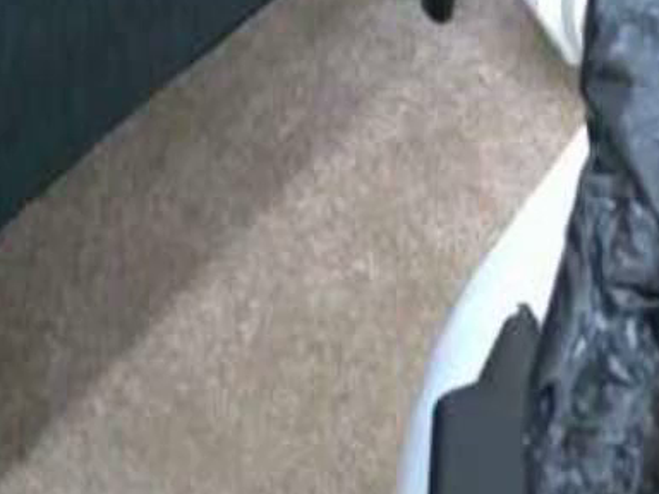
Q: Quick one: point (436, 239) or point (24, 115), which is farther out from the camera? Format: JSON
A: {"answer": "point (436, 239)"}
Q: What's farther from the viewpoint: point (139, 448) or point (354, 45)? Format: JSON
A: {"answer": "point (354, 45)"}
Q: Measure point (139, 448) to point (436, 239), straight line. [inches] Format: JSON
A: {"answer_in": 8.9}
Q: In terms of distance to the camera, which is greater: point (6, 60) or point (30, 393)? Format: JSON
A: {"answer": "point (30, 393)"}
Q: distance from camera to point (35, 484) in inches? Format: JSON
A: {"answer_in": 20.1}
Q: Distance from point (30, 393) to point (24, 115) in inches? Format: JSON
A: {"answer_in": 9.7}
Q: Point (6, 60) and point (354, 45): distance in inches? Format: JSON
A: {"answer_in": 15.9}
